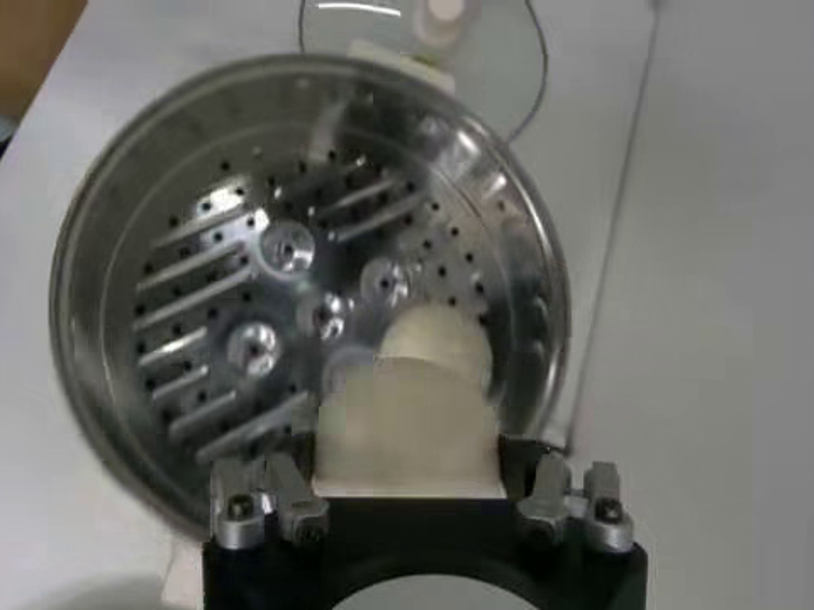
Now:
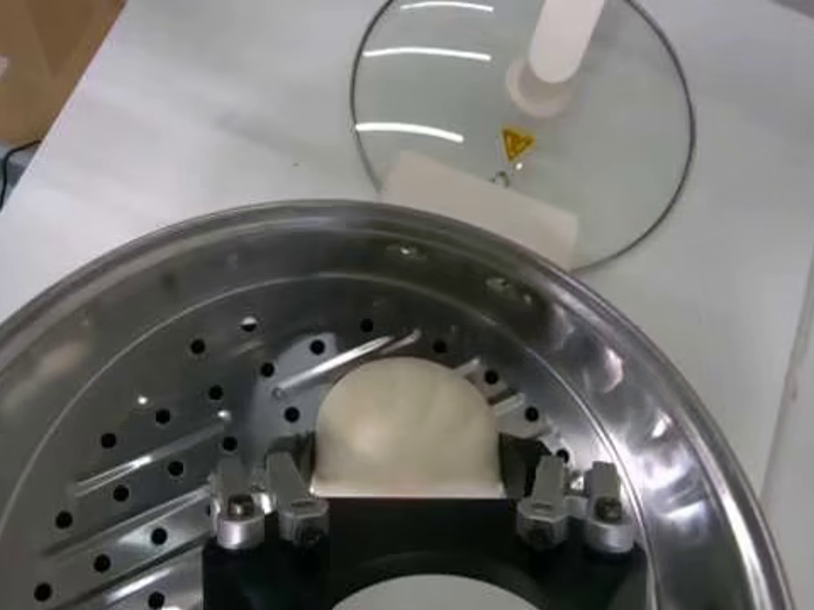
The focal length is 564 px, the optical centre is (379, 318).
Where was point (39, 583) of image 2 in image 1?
[138, 303]
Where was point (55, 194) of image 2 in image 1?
[67, 100]
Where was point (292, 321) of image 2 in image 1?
[284, 149]
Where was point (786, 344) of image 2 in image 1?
[609, 206]
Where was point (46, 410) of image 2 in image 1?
[137, 193]
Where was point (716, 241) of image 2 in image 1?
[562, 137]
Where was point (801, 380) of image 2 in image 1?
[619, 229]
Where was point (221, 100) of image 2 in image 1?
[196, 31]
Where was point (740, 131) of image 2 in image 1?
[578, 62]
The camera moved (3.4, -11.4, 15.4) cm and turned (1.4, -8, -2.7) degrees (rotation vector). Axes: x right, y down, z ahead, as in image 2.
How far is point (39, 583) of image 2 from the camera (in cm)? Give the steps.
In image 1: (138, 303)
Lens distortion: small
Corrected for the turn = (138, 303) rotated by (-1.4, 8, 2.7) degrees = (227, 308)
Disparity in y = 308 − 583 = -275 px
Pixels from centre = 308 − 318 = -10 px
Depth = (focal length × move down − pixels from centre × move ahead) ÷ disparity = (564 × (-11.4) − (-10) × 15.4) ÷ (-275) = (-6429.6 − (-154)) ÷ (-275) = -6275.6 ÷ (-275) = 22.8 cm
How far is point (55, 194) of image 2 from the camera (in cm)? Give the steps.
In image 1: (67, 100)
Lens distortion: small
Corrected for the turn = (67, 100) rotated by (-1.4, 8, 2.7) degrees = (175, 117)
Disparity in x = 175 − 55 = 120 px
Pixels from centre = 175 − 379 = -204 px
Depth = (focal length × move right − pixels from centre × move ahead) ÷ disparity = (564 × 3.4 − (-204) × 15.4) ÷ 120 = (1917.6 − (-3141.6)) ÷ 120 = 5059.2 ÷ 120 = 42.2 cm
